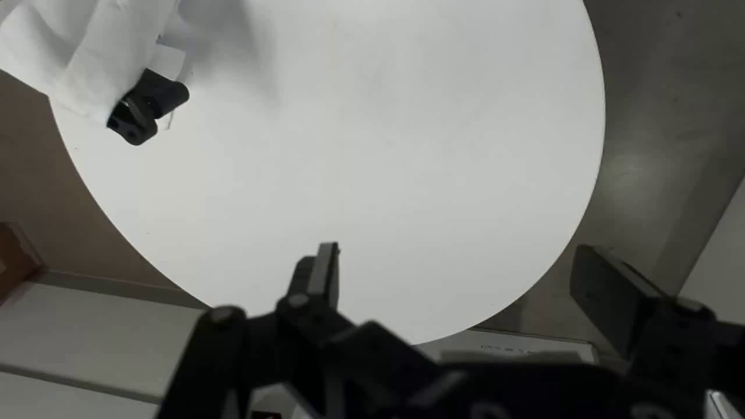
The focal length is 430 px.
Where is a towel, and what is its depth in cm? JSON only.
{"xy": [87, 59], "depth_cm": 40.8}
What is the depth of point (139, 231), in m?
0.872
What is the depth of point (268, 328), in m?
0.113
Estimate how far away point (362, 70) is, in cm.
59.8
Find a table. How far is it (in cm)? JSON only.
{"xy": [372, 145], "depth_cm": 65.9}
